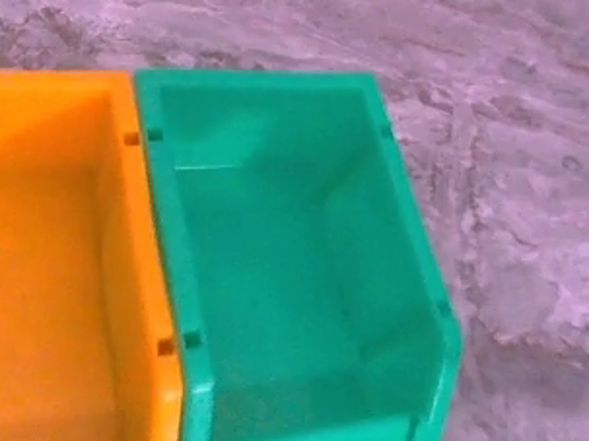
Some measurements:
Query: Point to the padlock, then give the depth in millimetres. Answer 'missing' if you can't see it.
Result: missing
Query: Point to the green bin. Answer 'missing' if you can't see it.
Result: (286, 265)
